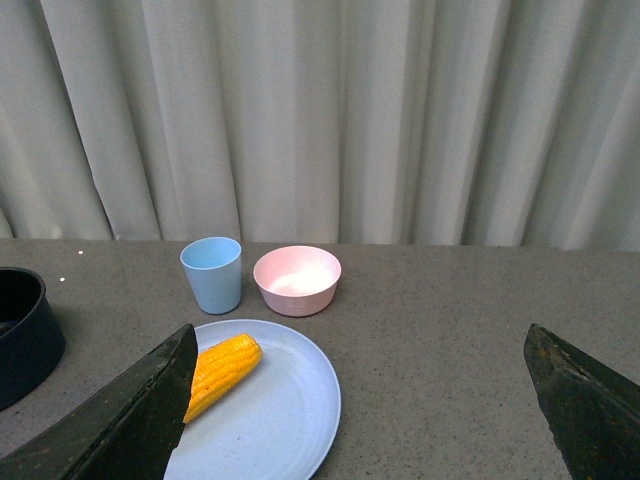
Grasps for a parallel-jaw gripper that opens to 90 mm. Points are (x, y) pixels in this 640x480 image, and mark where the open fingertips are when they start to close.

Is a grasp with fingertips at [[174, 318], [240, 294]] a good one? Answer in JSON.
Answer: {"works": false, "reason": "misses"}

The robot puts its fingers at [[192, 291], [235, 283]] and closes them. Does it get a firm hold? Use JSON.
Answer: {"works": false, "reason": "finger_hits_object"}

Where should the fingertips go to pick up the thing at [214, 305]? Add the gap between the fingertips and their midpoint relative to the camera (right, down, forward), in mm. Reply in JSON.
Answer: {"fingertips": [[181, 290], [251, 275]], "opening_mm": 89, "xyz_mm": [-132, 48, 509]}

